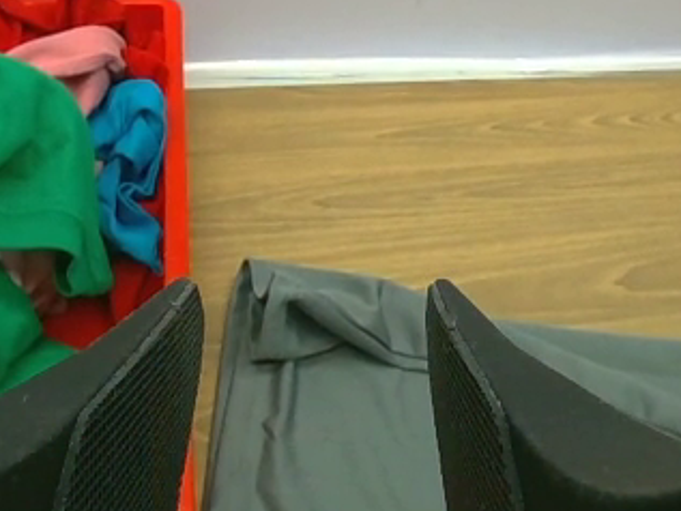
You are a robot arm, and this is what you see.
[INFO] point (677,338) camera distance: 56 centimeters
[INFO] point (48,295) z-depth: 48 centimeters
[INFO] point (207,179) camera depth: 62 centimeters
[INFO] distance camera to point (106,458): 9 centimeters
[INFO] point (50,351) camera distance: 48 centimeters
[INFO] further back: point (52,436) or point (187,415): point (187,415)
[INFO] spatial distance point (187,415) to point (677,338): 48 centimeters
